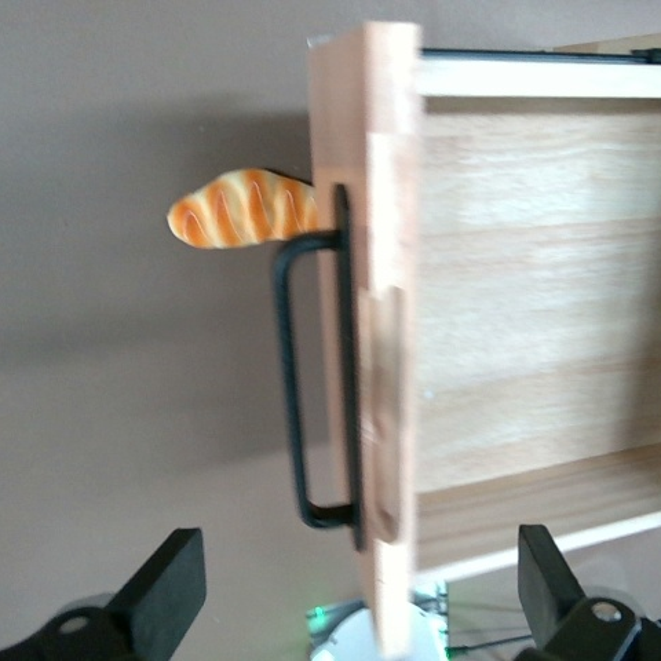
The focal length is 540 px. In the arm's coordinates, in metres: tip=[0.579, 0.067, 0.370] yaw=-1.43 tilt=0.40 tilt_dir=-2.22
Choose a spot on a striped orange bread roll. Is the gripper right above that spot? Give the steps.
Striped orange bread roll: at (248, 207)
Spot straight below the gripper: (268, 235)
Offset right in the picture ≈ -0.013 m
Offset up in the picture ≈ 0.027 m
Picture right, in the arm's axes = (cos(yaw), sin(yaw)) = (cos(-1.43), sin(-1.43)) = (0.140, -0.990)
Picture up, in the arm's axes = (-sin(yaw), cos(yaw)) = (0.990, 0.140)
Move = offset right × picture right + offset up × picture up = -0.013 × (0.140, -0.990) + 0.027 × (0.990, 0.140) = (0.025, 0.017) m
New position = tip + move = (0.579, 0.067) + (0.025, 0.017) = (0.604, 0.084) m
Length of the move = √(0.025² + 0.017²) = 0.030 m
Lined up (within 0.02 m)? 0.030 ≥ 0.02, so no
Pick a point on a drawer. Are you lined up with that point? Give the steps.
Drawer: at (594, 244)
Spot straight below the gripper: (268, 235)
Offset right in the picture ≈ 0.191 m
Offset up in the picture ≈ 0.024 m
Picture right, in the arm's axes = (cos(yaw), sin(yaw)) = (cos(-1.43), sin(-1.43)) = (0.140, -0.990)
Picture up, in the arm's axes = (-sin(yaw), cos(yaw)) = (0.990, 0.140)
Move = offset right × picture right + offset up × picture up = 0.191 × (0.140, -0.990) + 0.024 × (0.990, 0.140) = (0.051, -0.186) m
New position = tip + move = (0.579, 0.067) + (0.051, -0.186) = (0.630, -0.119) m
Length of the move = √(0.051² + (-0.186)²) = 0.193 m
Lined up (within 0.02 m)? 0.193 ≥ 0.02, so no
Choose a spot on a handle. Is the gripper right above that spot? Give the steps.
Handle: at (336, 240)
Spot straight below the gripper: (268, 235)
Offset right in the picture ≈ 0.017 m
Offset up in the picture ≈ 0.056 m
Picture right, in the arm's axes = (cos(yaw), sin(yaw)) = (cos(-1.43), sin(-1.43)) = (0.140, -0.990)
Picture up, in the arm's axes = (-sin(yaw), cos(yaw)) = (0.990, 0.140)
Move = offset right × picture right + offset up × picture up = 0.017 × (0.140, -0.990) + 0.056 × (0.990, 0.140) = (0.058, -0.009) m
New position = tip + move = (0.579, 0.067) + (0.058, -0.009) = (0.637, 0.058) m
Length of the move = √(0.058² + (-0.009)²) = 0.059 m
Lined up (within 0.02 m)? 0.059 ≥ 0.02, so no
